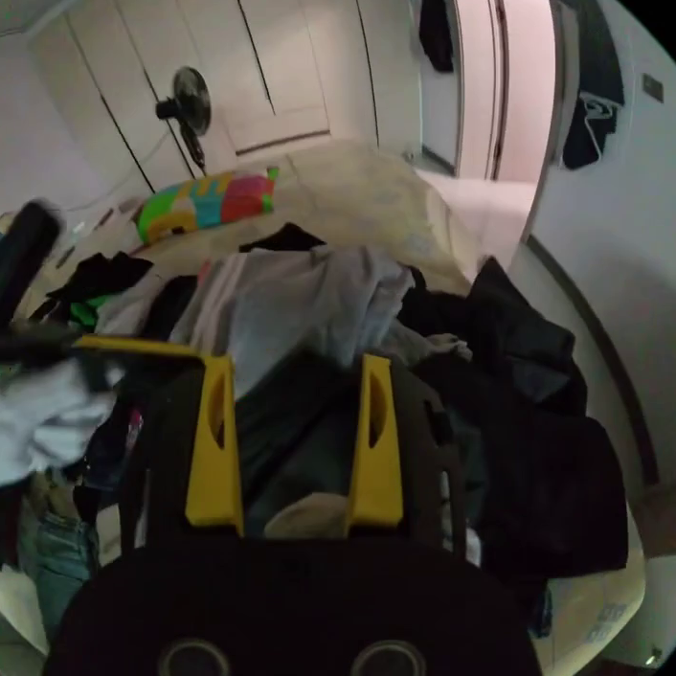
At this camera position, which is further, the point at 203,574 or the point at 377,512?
the point at 377,512

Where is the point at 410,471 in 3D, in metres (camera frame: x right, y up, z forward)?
(0.021, -0.037, 0.069)

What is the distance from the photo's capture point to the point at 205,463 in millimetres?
63

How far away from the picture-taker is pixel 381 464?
70 millimetres

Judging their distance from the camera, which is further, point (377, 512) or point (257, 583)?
point (377, 512)

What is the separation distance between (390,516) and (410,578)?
18mm

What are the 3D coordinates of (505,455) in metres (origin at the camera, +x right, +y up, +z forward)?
(0.150, -0.098, 0.199)

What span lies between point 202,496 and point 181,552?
0.059 ft

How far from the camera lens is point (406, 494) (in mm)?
63

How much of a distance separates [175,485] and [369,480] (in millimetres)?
52

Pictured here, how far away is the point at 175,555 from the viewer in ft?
0.119

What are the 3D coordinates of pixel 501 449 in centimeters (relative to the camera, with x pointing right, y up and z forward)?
(14.6, -9.3, 20.1)

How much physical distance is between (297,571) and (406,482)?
0.038 m

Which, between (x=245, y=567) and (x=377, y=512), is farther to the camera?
(x=377, y=512)

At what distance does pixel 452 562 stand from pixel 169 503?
0.069 meters

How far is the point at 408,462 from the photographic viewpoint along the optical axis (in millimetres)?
72

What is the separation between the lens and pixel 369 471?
0.224ft

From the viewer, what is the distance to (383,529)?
0.056 m

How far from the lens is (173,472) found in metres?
0.058

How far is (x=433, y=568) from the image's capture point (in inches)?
1.64
